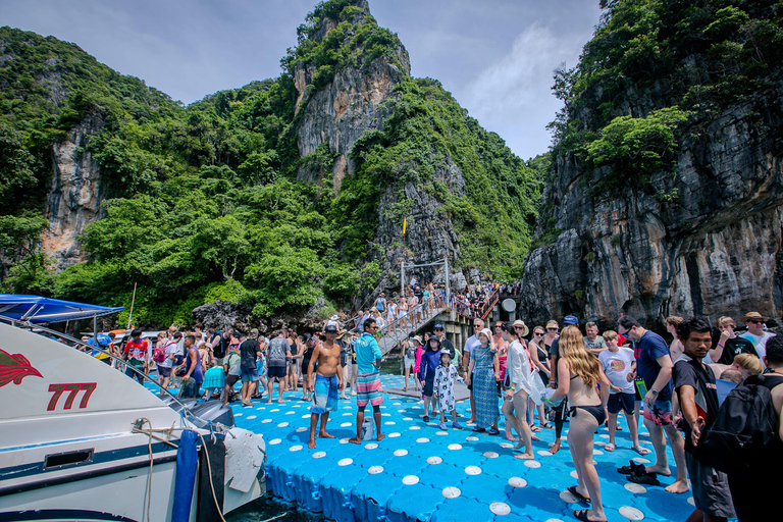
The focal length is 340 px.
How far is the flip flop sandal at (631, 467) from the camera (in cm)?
362.1
